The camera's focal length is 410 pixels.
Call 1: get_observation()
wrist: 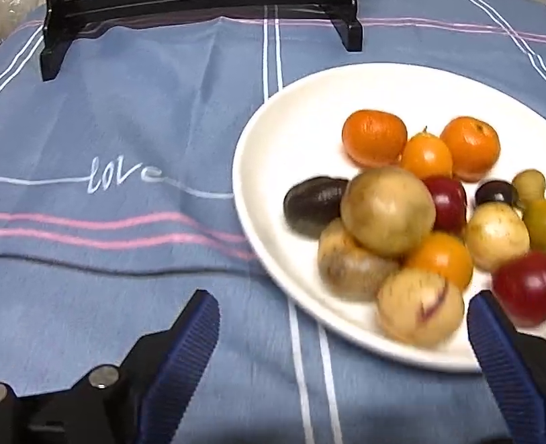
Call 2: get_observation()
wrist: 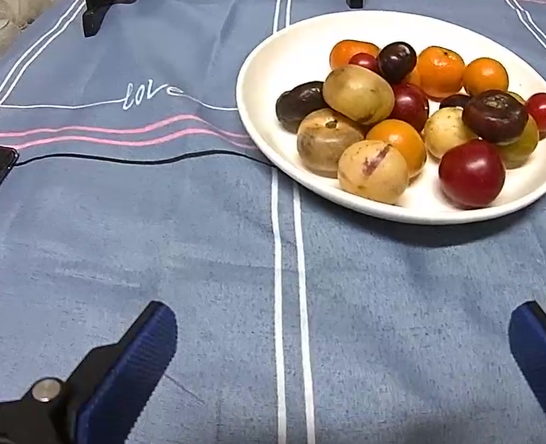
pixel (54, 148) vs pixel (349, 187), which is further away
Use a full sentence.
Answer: Looking at pixel (54, 148) and pixel (349, 187), the one further back is pixel (54, 148).
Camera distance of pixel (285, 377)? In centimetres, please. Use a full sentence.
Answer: In this image, the depth of pixel (285, 377) is roughly 19.3 cm.
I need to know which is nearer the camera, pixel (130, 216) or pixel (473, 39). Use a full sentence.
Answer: Checking pixel (130, 216) against pixel (473, 39), the one with less depth is pixel (130, 216).
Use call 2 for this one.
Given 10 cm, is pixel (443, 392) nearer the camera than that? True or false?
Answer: False
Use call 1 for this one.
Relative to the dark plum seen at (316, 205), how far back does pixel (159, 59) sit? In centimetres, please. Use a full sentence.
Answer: Taking the dark plum seen at (316, 205) as the reference, pixel (159, 59) is farther away by 15.5 cm.
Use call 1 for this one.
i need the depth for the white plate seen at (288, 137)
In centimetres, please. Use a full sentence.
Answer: The camera sees the white plate seen at (288, 137) at a depth of 27.9 cm.
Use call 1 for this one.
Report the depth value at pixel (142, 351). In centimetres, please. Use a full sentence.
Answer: In camera coordinates, pixel (142, 351) has a depth of 9.3 cm.
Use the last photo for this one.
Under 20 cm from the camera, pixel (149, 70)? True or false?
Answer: False
